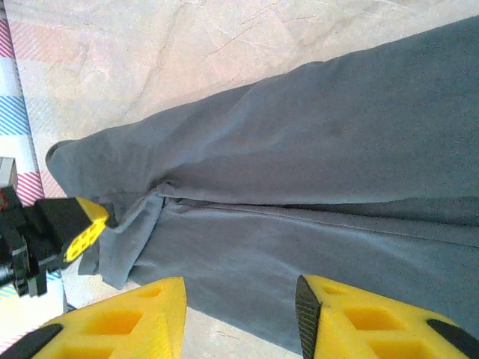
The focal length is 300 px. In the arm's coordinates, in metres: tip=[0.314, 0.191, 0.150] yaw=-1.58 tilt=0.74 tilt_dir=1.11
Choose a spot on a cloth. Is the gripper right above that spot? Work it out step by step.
Cloth: pixel (333, 168)
Spot straight below the gripper: (369, 205)
Error right in the image ≈ -0.025 m
Error up in the image ≈ 0.024 m
Image right, in the arm's axes = (cos(yaw), sin(yaw)) = (cos(-1.58), sin(-1.58)) = (-0.009, -1.000)
Image up, in the arm's axes = (-sin(yaw), cos(yaw)) = (1.000, -0.009)
Move = error right × image right + error up × image up = -0.025 × (-0.009, -1.000) + 0.024 × (1.000, -0.009) = (0.024, 0.025) m
Target = tip + move = (0.314, 0.191) + (0.024, 0.025) = (0.338, 0.216) m
Length of the move = √(0.024² + 0.025²) = 0.035 m
Lined up (within 0.02 m)? 0.035 ≥ 0.02, so no
